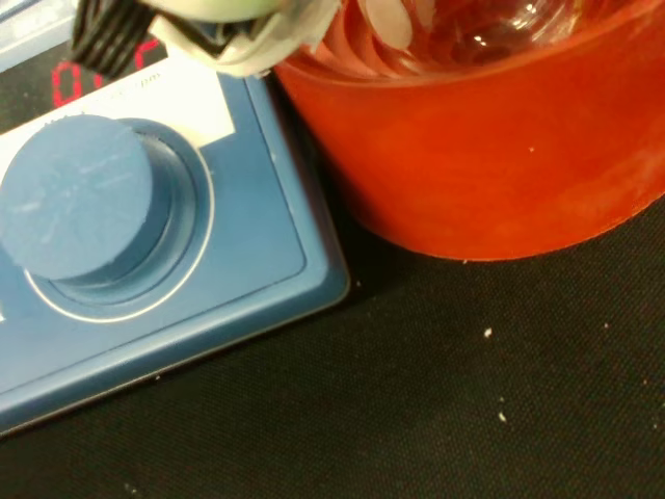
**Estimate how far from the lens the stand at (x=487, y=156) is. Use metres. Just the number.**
0.109

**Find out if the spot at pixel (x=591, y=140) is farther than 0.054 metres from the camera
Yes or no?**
yes

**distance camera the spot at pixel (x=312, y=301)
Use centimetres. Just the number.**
11.7

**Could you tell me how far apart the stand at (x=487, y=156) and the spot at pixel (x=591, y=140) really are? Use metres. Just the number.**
0.017

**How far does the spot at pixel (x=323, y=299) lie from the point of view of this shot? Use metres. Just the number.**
0.119

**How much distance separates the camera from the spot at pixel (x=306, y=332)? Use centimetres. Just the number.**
13.7

